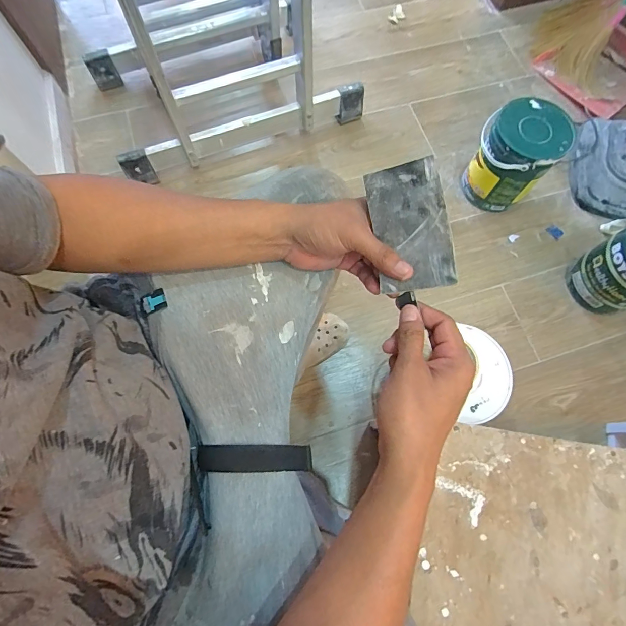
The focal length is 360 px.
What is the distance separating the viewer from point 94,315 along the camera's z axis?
0.349m

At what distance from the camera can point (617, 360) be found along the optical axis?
0.858 meters

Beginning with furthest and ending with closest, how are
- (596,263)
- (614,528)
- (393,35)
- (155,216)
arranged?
(393,35) > (596,263) > (614,528) > (155,216)

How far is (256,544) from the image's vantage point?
0.327 m

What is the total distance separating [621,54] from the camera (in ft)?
3.665

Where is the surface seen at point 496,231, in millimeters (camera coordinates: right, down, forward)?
(483, -215, 948)

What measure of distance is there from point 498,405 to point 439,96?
952mm

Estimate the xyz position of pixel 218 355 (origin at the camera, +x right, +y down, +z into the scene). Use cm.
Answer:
(-9.8, 4.4, 37.6)

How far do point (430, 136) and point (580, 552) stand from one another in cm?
98.6

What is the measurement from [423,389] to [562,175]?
105.2 centimetres

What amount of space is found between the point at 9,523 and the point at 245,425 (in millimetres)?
183

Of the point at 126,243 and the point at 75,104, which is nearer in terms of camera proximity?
the point at 126,243

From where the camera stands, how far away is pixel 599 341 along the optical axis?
0.872 m

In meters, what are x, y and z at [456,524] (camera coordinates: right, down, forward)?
(0.180, 0.265, 0.452)

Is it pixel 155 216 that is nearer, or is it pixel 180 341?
pixel 155 216

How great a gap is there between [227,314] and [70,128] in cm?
95.2

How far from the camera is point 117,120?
101.4 centimetres

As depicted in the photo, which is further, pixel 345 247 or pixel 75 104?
pixel 75 104

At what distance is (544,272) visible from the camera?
0.918 meters

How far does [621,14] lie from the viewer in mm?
1013

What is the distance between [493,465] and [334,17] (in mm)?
1375

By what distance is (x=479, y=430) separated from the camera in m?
0.489

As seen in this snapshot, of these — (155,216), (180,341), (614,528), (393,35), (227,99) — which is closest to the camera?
(155,216)
